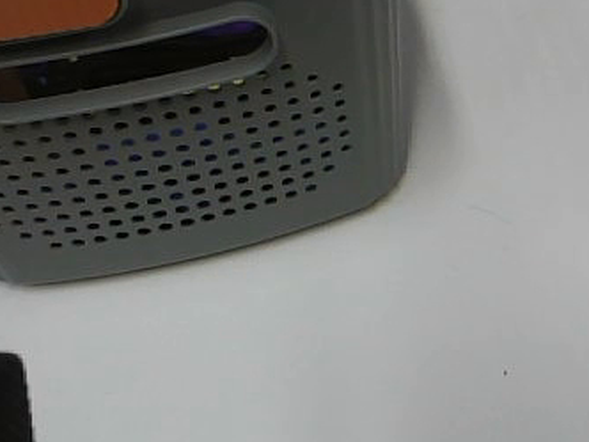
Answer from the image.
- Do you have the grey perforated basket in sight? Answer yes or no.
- yes
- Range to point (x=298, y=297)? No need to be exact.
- 0.43 metres
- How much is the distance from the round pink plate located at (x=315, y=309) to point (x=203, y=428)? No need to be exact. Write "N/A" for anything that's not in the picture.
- N/A
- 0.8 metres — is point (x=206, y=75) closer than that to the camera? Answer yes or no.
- yes
